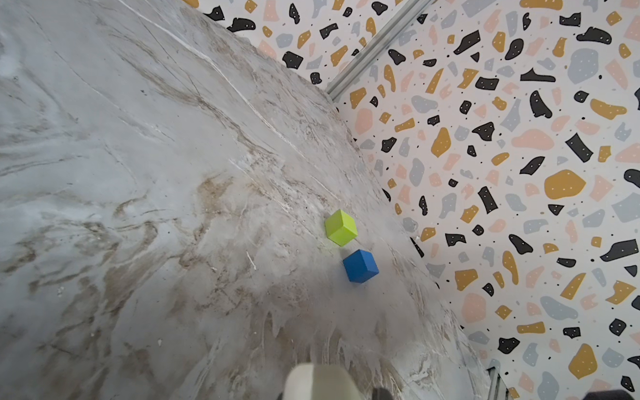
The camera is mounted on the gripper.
Query: How much distance separates the camera from the spot at (206,190)? In cm, please. Spell it out.
Result: thirty-one centimetres
Query: Tell me how much more distant the spot at (419,86) is than the spot at (193,287). In cm, please. Spell it out.
Result: fifty-five centimetres
Query: Who is nearer to the camera, the spot at (57,55) or the spot at (6,192)?
Result: the spot at (6,192)
Query: What is the distance between the camera and the spot at (315,295)? In cm, please. Spell it out.
Result: thirty-four centimetres
Query: Estimate how far from the lens the spot at (105,84) is. In cm, please. Spell it out.
Result: twenty-nine centimetres
